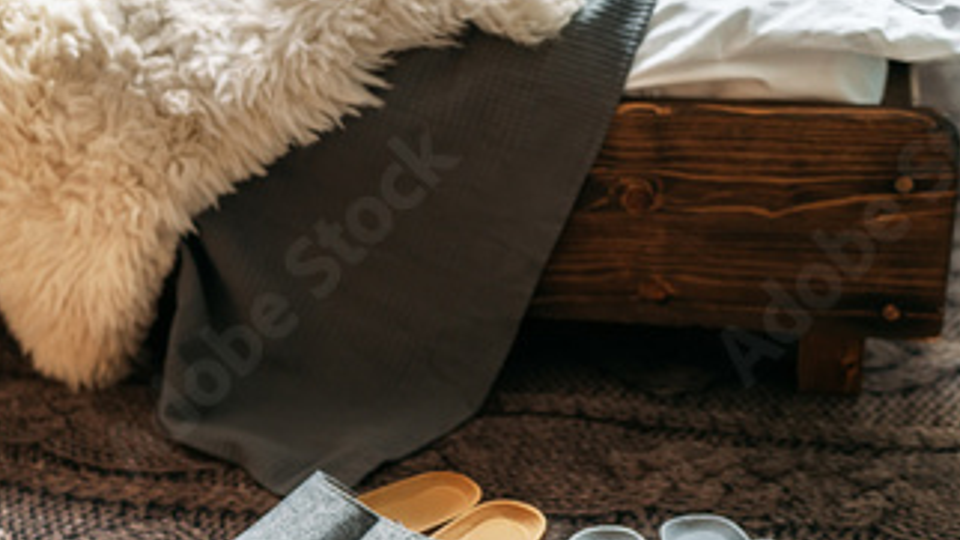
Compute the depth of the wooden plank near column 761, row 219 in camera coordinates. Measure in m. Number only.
1.62
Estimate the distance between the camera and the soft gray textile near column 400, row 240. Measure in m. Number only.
1.69
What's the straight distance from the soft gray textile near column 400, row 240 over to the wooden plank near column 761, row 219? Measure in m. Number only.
0.33
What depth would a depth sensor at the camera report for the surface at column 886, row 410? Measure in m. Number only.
1.69
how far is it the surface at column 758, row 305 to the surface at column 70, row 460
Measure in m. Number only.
0.65
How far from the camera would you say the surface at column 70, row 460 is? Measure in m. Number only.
1.70
